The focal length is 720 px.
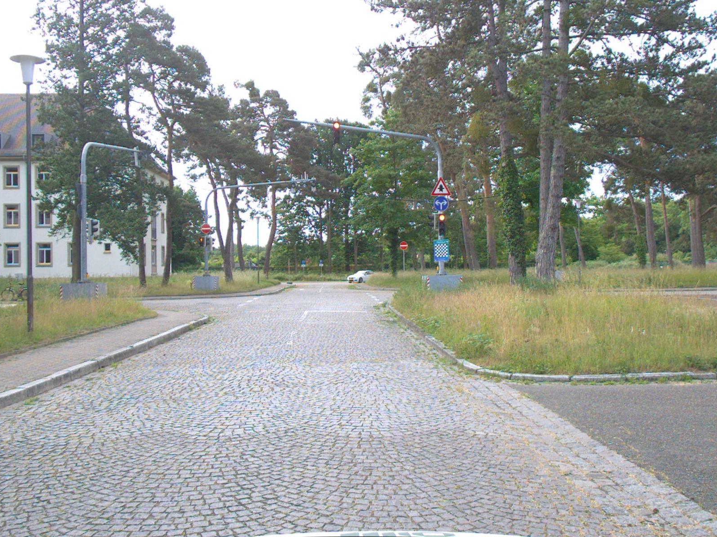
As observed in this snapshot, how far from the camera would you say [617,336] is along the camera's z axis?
11469 mm

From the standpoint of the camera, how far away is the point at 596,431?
22.7ft

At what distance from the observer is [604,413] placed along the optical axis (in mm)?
7604

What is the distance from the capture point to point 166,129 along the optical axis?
170ft

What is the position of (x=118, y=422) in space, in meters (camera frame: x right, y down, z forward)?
(-2.47, 1.51, 7.44)

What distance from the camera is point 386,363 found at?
38.7ft

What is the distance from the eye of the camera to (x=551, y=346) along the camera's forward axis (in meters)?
11.3

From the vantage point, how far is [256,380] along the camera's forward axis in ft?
32.8

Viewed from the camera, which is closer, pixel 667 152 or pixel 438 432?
pixel 438 432

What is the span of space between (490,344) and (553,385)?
2595 millimetres

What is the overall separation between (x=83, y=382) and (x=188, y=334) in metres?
7.94

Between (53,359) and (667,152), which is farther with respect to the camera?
(667,152)

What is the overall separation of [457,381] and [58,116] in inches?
1456

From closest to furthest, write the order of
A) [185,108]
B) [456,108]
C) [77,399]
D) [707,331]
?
[77,399]
[707,331]
[456,108]
[185,108]

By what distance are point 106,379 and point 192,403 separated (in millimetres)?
3082

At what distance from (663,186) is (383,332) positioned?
17658 mm

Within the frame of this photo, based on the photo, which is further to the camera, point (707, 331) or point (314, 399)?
point (707, 331)

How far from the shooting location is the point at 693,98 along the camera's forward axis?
87.0ft

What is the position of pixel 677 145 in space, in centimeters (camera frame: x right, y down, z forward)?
(1150, -422, 2603)

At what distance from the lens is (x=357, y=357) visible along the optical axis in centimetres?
1262

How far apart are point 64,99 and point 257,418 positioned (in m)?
40.1

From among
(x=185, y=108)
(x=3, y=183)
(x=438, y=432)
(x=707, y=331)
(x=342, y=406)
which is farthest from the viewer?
(x=3, y=183)

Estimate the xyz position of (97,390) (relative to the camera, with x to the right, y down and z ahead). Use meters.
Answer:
(-3.55, 1.59, 9.86)
